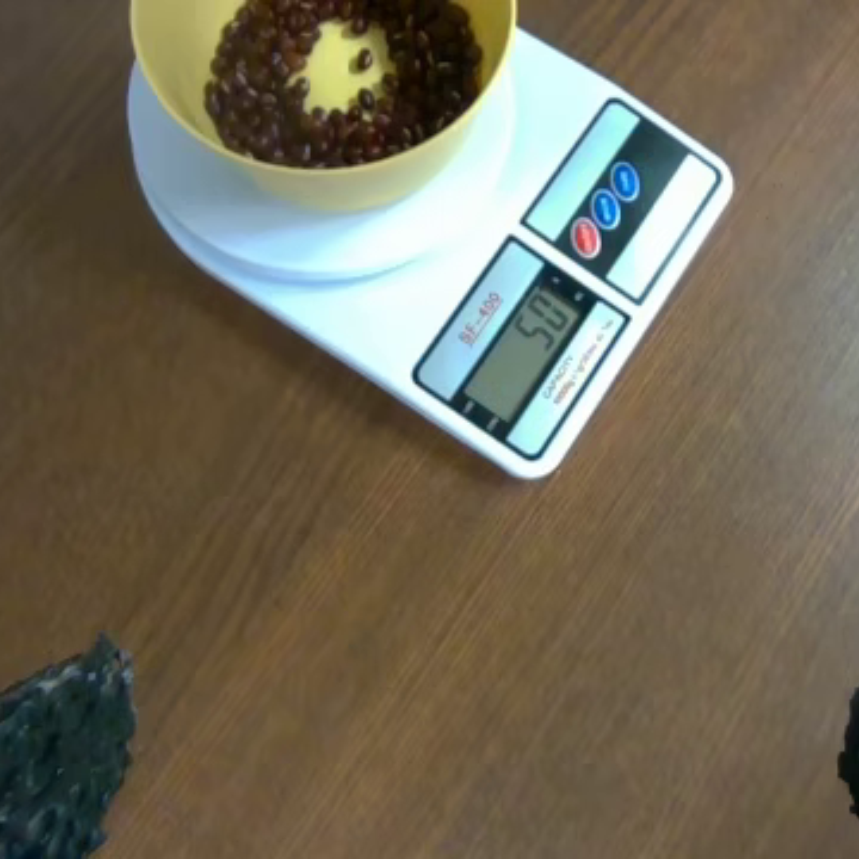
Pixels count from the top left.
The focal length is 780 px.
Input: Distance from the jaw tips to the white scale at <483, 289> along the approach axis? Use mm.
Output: 212 mm.
